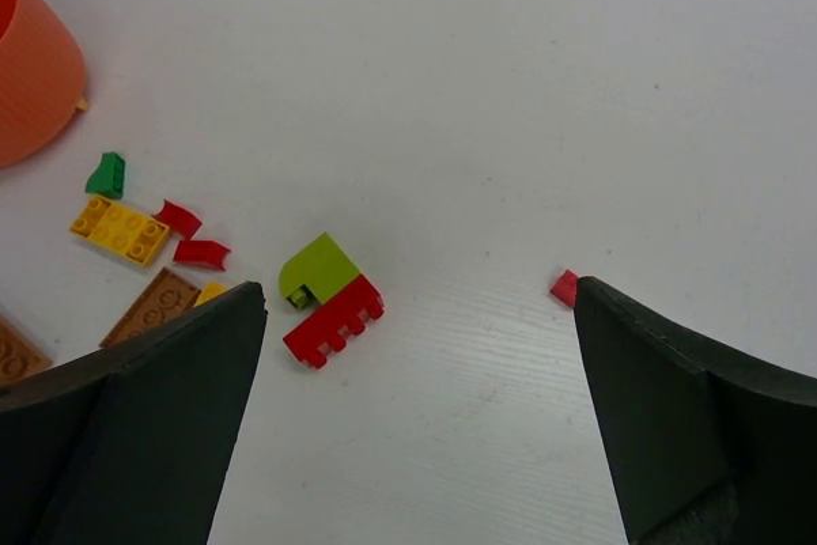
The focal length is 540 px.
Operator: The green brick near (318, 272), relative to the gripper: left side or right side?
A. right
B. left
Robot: B
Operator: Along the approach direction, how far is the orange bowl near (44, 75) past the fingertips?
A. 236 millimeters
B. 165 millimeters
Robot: A
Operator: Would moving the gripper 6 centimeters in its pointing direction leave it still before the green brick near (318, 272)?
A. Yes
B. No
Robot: A
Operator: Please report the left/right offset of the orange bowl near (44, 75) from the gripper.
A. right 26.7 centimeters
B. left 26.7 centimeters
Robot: B
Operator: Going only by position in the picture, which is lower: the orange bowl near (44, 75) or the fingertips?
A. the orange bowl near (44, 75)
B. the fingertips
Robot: B
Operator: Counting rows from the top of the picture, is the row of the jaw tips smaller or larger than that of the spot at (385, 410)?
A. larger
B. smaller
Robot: B
